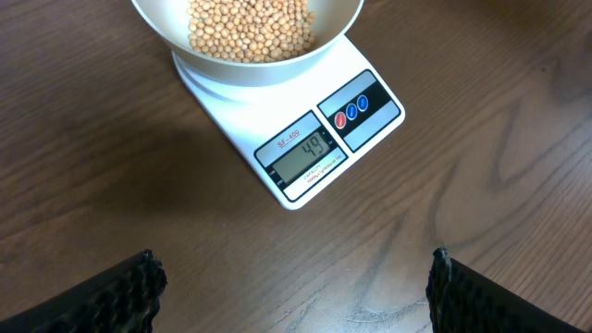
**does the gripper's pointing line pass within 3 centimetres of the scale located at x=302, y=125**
yes

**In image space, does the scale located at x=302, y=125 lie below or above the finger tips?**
above

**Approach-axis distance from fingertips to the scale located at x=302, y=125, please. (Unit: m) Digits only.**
0.188

